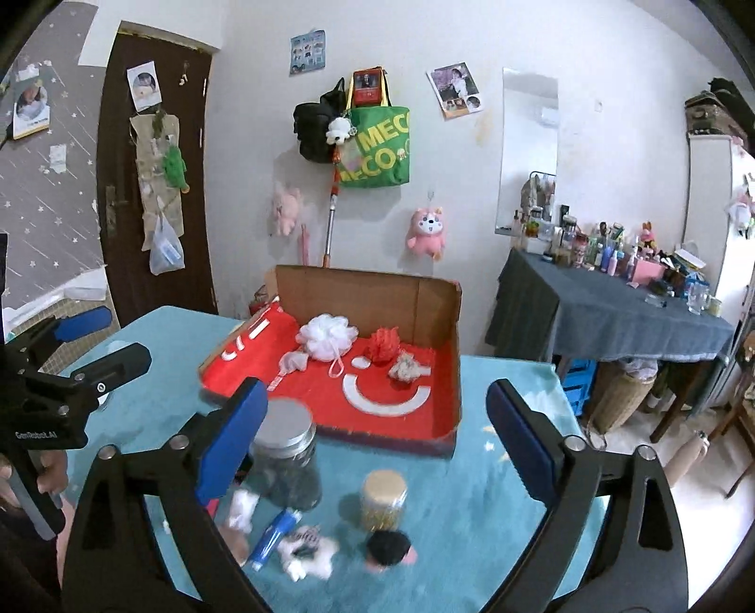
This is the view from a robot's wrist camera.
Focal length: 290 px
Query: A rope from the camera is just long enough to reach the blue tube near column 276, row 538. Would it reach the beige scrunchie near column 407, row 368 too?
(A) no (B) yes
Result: (A) no
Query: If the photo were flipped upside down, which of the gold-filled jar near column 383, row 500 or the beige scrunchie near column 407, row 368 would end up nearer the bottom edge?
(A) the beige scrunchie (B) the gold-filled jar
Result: (A) the beige scrunchie
